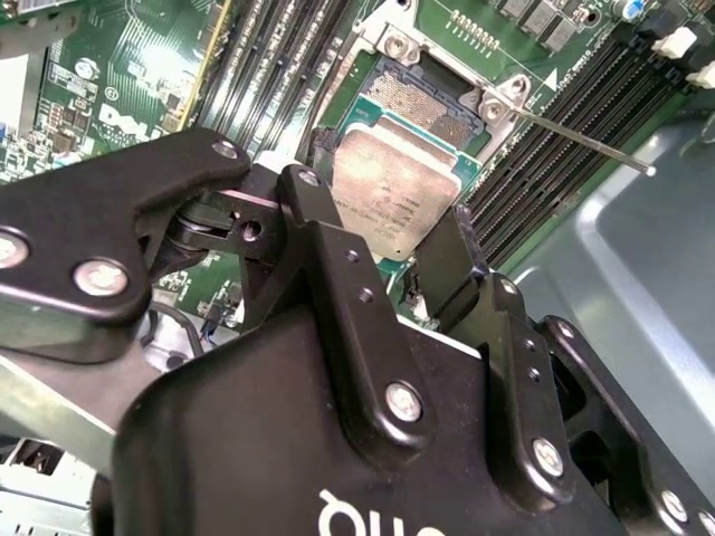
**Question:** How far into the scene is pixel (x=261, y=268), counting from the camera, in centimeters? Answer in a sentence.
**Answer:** Seen from the camera, pixel (x=261, y=268) lies at a depth of 11 cm.

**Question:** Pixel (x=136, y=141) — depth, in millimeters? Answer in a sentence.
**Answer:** Pixel (x=136, y=141) is at a depth of 190 mm.

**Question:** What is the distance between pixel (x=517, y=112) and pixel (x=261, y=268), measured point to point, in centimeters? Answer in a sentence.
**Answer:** The vector from pixel (x=517, y=112) to pixel (x=261, y=268) has a length of 12 cm.

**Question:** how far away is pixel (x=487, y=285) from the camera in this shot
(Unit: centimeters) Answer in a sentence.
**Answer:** Pixel (x=487, y=285) sits 13 cm from the camera.

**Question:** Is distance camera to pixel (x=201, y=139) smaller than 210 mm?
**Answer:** Yes.

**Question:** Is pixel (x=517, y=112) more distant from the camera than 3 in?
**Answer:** Yes.

